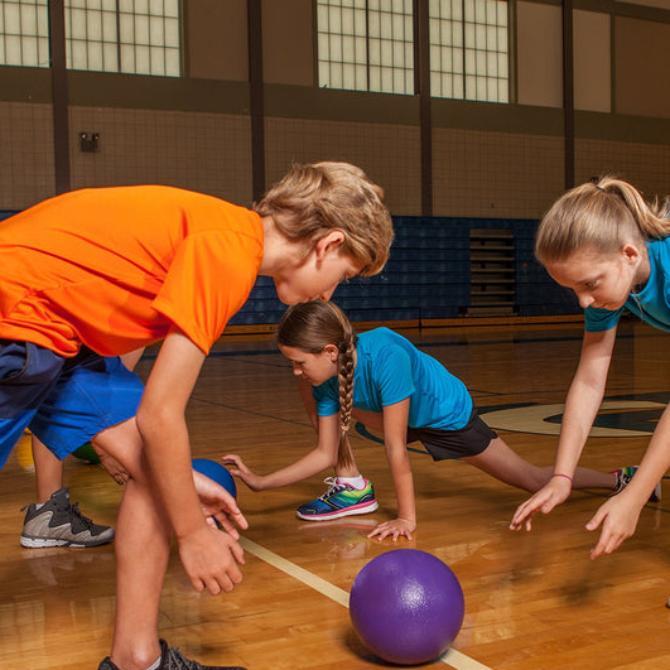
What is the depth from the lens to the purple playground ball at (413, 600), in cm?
231.1
